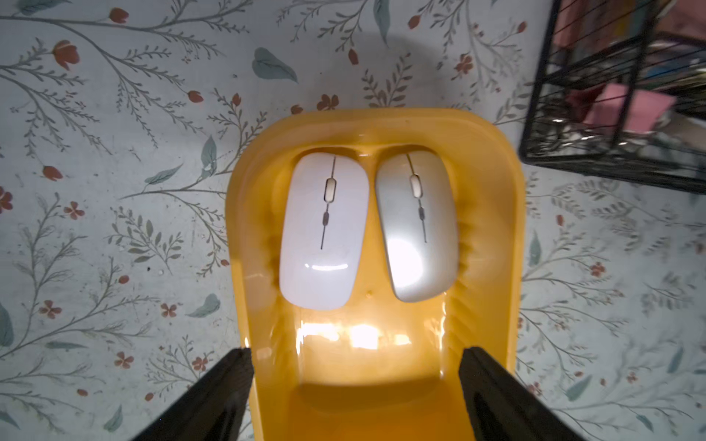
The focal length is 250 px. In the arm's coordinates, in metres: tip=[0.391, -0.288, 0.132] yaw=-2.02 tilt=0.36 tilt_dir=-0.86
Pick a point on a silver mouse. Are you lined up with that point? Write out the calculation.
Silver mouse: pixel (413, 187)
Going straight down, the gripper lands at: (337, 292)
Offset right in the image ~ 0.050 m
Offset up in the image ~ 0.061 m
Image right, in the arm's axes = (cos(yaw), sin(yaw)) = (cos(-2.02), sin(-2.02)) = (-0.434, -0.901)
Image up, in the arm's axes = (-sin(yaw), cos(yaw)) = (0.901, -0.434)
Move = offset right * image right + offset up * image up = 0.050 * (-0.434, -0.901) + 0.061 * (0.901, -0.434) = (0.033, -0.072) m
New position = tip + move = (0.391, -0.288) + (0.033, -0.072) = (0.424, -0.360) m
Length of the move = sqrt(0.033**2 + (-0.072)**2) = 0.079 m
Lined up (within 0.02 m)? 0.079 >= 0.02, so no
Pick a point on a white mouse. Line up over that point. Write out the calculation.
White mouse: pixel (327, 199)
Going straight down, the gripper lands at: (337, 292)
Offset right in the image ~ -0.006 m
Offset up in the image ~ 0.054 m
Image right, in the arm's axes = (cos(yaw), sin(yaw)) = (cos(-2.02), sin(-2.02)) = (-0.434, -0.901)
Image up, in the arm's axes = (-sin(yaw), cos(yaw)) = (0.901, -0.434)
Move = offset right * image right + offset up * image up = -0.006 * (-0.434, -0.901) + 0.054 * (0.901, -0.434) = (0.051, -0.018) m
New position = tip + move = (0.391, -0.288) + (0.051, -0.018) = (0.442, -0.306) m
Length of the move = sqrt(0.051**2 + (-0.018)**2) = 0.054 m
Lined up before the move (within 0.02 m)? 0.054 >= 0.02, so no
